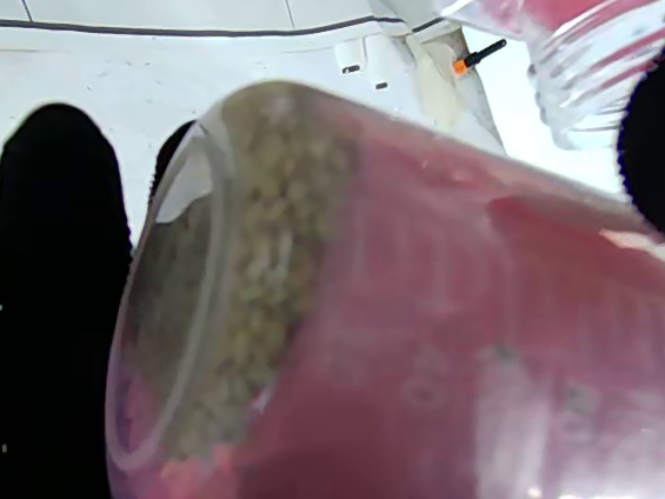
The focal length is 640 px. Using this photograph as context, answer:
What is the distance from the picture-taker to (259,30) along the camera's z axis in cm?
92.0

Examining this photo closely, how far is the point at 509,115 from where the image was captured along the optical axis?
1247mm

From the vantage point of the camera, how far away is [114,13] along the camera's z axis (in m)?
0.74

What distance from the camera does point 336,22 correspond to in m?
1.04

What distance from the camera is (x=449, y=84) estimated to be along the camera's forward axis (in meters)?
1.25

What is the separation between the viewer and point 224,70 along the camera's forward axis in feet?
2.81
